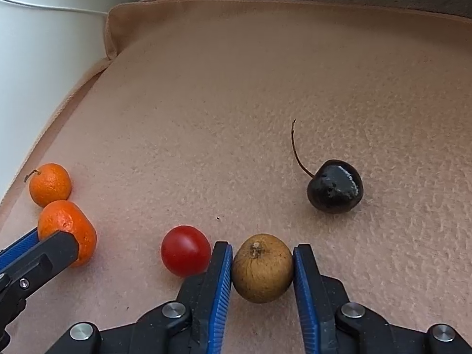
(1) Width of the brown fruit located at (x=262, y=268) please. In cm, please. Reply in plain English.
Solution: The brown fruit located at (x=262, y=268) has a width of 2.3 cm.
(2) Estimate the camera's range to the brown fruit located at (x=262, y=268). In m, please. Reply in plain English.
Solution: The depth of the brown fruit located at (x=262, y=268) is 0.107 m.
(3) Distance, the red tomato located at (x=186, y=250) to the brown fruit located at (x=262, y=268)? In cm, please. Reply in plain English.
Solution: The estimated distance from the brown fruit located at (x=262, y=268) to the red tomato located at (x=186, y=250) is 4.7 cm.
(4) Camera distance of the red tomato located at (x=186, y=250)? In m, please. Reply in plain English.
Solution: Measured from the camera, the red tomato located at (x=186, y=250) is 0.138 m away.
